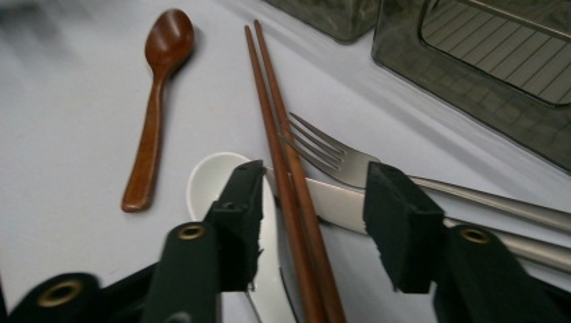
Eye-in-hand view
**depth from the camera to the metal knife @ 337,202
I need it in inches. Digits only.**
6.0

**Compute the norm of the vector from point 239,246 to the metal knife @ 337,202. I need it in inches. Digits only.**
3.6

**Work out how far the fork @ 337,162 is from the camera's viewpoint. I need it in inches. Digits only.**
6.6

